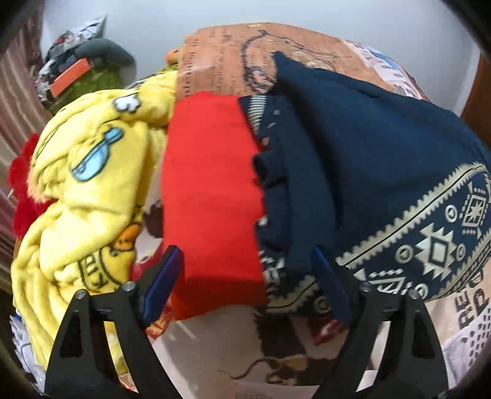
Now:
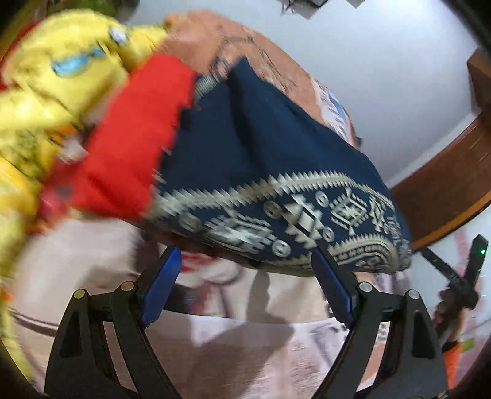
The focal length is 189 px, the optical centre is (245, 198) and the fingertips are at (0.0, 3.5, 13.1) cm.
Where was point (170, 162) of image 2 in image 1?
[274, 234]
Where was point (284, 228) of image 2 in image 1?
[420, 271]
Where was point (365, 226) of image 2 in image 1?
[487, 219]
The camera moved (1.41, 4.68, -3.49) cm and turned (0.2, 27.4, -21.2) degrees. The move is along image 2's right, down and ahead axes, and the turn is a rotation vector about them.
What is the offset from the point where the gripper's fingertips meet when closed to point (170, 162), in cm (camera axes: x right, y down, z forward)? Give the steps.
Same point in image 1: (274, 234)
Lens distortion: small
Corrected for the turn = (274, 234) rotated by (-0.2, -27.4, 21.2) degrees = (167, 228)
Disparity in y = 228 - 162 = 66 px
Pixels from centre = 228 - 198 = 30 px
Depth = (focal length · move down - pixels from centre · move ahead) / disparity = (189 · 4.68 - 30 · (-3.49)) / 66 = (884.52 - (-104.7)) / 66 = 989.22 / 66 = 15.0 cm
Right of the camera ≈ -6.4 cm
Down from the camera ≈ -3.0 cm
Offset = (right, down, depth) - fingertips = (-6.4, -3.0, 15.0) - (0.0, 3.5, 13.1) = (-6.4, -6.5, 1.9) cm
If I closed now, would that point be between the fingertips? no
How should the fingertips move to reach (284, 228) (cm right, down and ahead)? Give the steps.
Same point in image 1: (420, 271)
Lens distortion: too large to triangulate
Estimated depth ≈ 13.9 cm
Right of the camera = (x - centre x) · depth / focal length = (284 - 245) · 13.9 / 189 = 2.9 cm
Down from the camera = (y - centre y) · depth / focal length = (228 - 198) · 13.9 / 189 = 2.2 cm
Offset = (right, down, depth) - fingertips = (2.9, 2.2, 13.9) - (0.0, 3.5, 13.1) = (2.9, -1.3, 0.8) cm
If I closed now, would that point be between the fingertips? maybe
